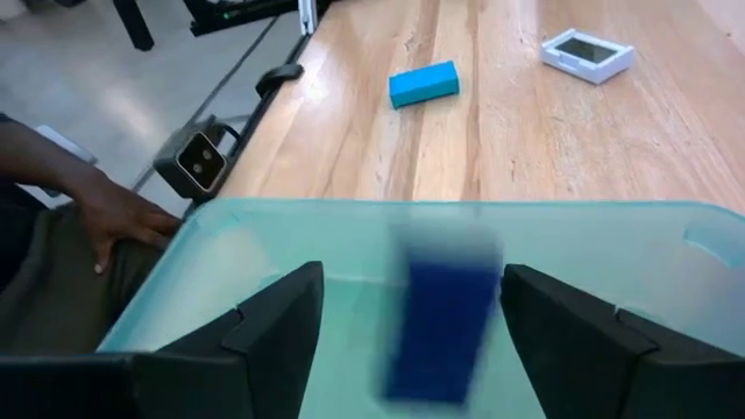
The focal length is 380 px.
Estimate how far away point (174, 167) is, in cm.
30.5
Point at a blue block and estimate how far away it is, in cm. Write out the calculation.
Location: (420, 85)
Endpoints: (390, 93), (457, 76)
Size in pixels = √((457 − 390)² + (93 − 76)²) = 69 px
Physical size ≈ 6.0 cm
Depth = focal length × physical size ÷ size in pixels = 380 × 6.0 ÷ 69 = 33.0 cm
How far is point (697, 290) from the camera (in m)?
0.151
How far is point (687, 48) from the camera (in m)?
0.291
